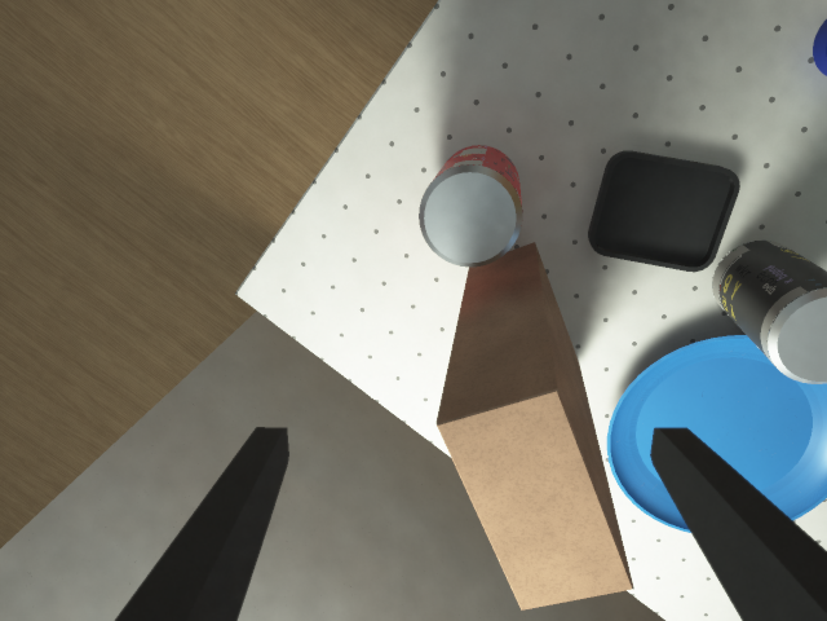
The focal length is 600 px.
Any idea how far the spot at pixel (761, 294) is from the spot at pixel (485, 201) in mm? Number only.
200
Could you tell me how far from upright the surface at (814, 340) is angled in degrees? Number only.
90
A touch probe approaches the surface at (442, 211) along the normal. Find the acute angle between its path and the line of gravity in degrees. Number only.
0
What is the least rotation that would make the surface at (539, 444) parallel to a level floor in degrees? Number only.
0
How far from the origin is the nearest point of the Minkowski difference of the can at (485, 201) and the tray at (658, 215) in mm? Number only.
62
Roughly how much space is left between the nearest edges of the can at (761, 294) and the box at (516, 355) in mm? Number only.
119
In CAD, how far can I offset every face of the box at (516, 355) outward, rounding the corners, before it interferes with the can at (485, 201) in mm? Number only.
27
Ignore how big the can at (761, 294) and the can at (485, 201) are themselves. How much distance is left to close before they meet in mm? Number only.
169
